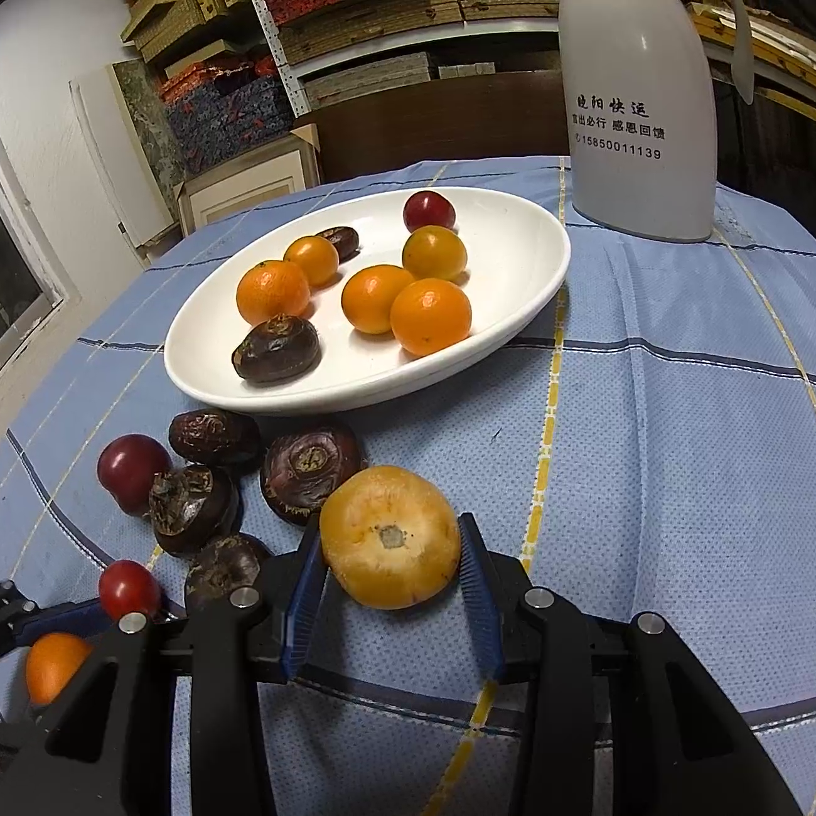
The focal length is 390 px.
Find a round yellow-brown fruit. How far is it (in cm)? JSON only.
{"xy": [389, 528], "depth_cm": 10.2}
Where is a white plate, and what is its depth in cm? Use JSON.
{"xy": [518, 245], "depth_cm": 21.8}
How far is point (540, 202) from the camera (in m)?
0.30
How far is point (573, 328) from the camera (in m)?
0.18
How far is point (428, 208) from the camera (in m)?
0.24
